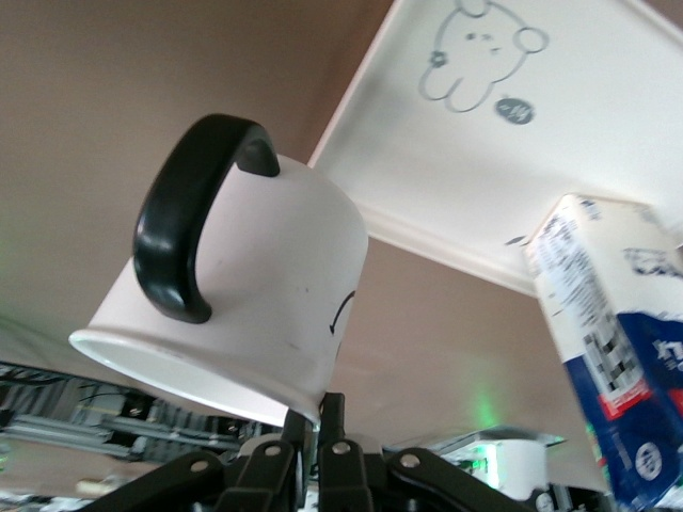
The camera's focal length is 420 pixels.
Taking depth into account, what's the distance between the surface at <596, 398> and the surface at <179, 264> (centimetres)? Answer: around 28.1cm
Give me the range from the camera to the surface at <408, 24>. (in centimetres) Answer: around 22.6cm
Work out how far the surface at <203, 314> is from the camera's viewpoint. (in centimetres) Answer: around 11.7cm
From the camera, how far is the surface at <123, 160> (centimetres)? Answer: around 31.4cm
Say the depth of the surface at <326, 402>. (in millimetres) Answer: around 150mm
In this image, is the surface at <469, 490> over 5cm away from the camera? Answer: yes
